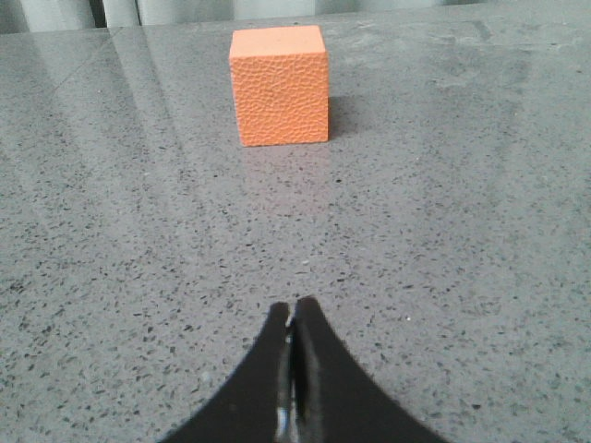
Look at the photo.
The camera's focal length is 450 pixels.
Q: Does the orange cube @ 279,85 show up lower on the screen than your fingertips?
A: No.
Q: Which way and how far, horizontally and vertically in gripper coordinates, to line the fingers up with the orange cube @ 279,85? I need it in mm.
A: Move the gripper 13 mm left and 45 mm up.
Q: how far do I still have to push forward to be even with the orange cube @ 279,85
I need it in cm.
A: 19.4 cm or so.
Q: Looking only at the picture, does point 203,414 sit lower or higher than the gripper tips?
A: Point 203,414 is lower in the picture.
